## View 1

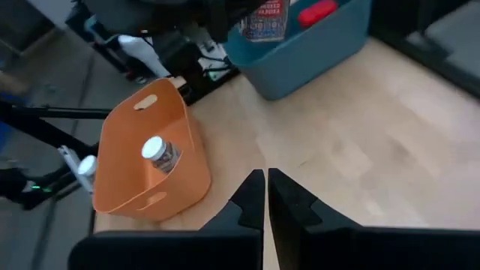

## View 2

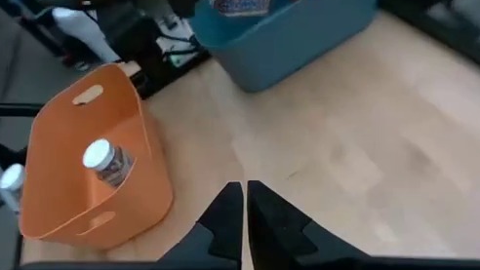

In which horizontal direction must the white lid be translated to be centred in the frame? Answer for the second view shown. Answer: right
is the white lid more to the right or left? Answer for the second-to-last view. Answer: left
